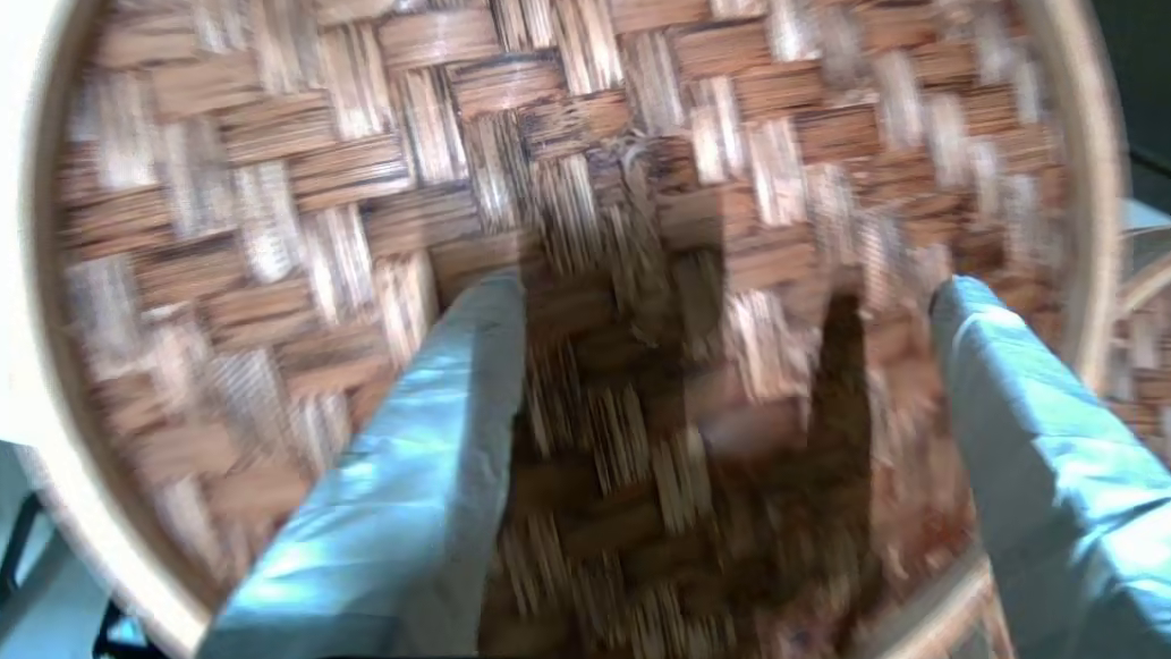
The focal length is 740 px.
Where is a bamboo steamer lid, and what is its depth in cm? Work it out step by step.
Location: (735, 102)
Edge pixels: (27, 293), (1112, 293)
Apparent size = 1112 − 27 = 1085 px
Physical size ≈ 26.4 cm
Depth = focal length × physical size / apparent size = 740 × 26.4 / 1085 = 18.0 cm
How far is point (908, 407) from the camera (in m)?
0.20
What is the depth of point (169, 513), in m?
0.17
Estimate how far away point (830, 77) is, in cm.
18.8
